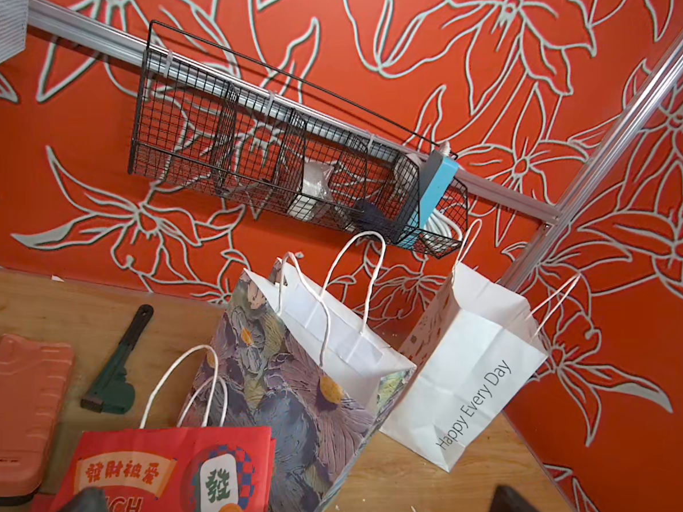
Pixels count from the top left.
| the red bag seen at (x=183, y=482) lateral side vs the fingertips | left |
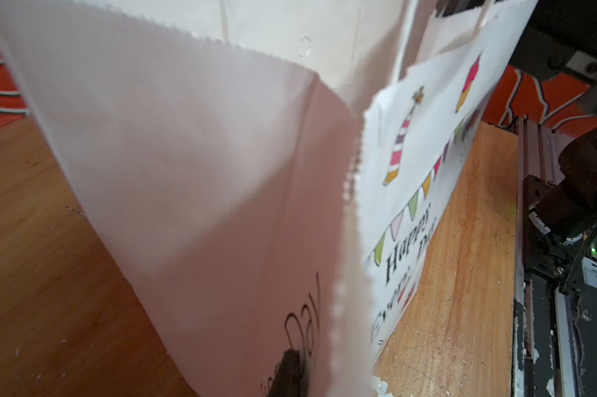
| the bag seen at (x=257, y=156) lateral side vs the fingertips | left |
